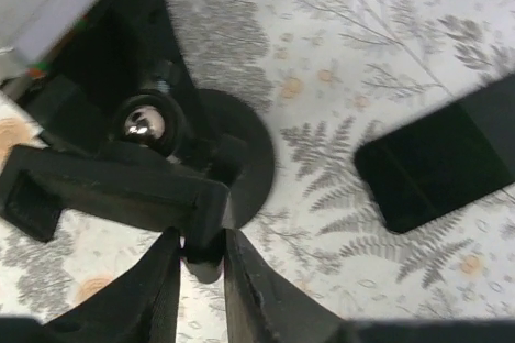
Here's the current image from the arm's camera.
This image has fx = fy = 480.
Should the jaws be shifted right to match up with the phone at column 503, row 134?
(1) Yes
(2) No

1

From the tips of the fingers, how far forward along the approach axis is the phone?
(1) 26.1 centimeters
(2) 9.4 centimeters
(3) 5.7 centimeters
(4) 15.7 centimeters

4

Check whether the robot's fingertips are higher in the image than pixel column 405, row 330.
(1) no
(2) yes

2

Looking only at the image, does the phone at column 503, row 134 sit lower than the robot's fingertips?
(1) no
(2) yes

1

